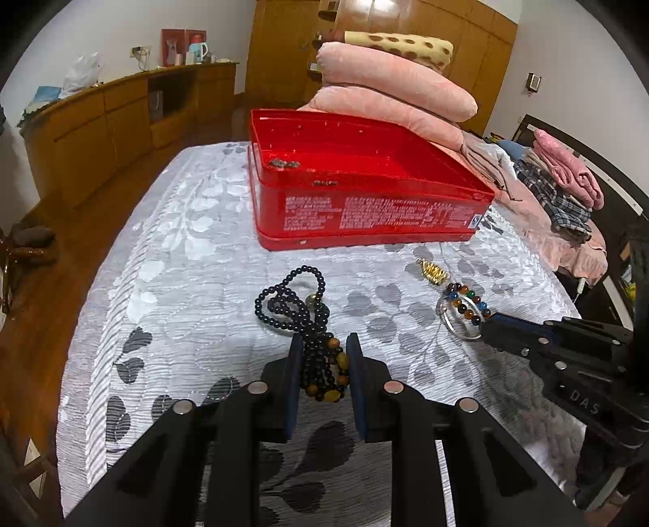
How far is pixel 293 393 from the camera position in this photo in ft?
0.27

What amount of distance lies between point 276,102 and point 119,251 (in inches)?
147.98

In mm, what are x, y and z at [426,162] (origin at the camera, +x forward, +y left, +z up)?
(320, -151, 169)

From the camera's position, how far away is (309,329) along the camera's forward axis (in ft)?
0.41

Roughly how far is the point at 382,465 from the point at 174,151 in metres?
1.94

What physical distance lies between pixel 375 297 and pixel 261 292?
81mm

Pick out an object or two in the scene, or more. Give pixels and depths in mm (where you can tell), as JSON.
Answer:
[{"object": "leaf-patterned bedspread", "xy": [170, 292], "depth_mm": 147}, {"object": "black bead necklace", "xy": [302, 320]}, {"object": "open red tin", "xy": [365, 211], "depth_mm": 186}]

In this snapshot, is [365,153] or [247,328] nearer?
[247,328]

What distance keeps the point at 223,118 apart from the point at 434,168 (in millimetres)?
2536

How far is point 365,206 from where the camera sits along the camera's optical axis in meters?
0.18

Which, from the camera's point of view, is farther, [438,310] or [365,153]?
[365,153]

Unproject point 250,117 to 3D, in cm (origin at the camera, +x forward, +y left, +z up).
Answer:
(24.9, 9.0, 19.3)

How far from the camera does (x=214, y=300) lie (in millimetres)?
151

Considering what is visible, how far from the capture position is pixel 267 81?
2791mm

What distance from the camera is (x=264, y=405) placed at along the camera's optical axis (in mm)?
72

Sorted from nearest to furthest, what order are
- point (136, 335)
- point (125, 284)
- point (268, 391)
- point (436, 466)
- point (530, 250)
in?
point (436, 466)
point (268, 391)
point (136, 335)
point (125, 284)
point (530, 250)

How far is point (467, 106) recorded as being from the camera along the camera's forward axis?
26.79 inches

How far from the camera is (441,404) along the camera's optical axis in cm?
7.1
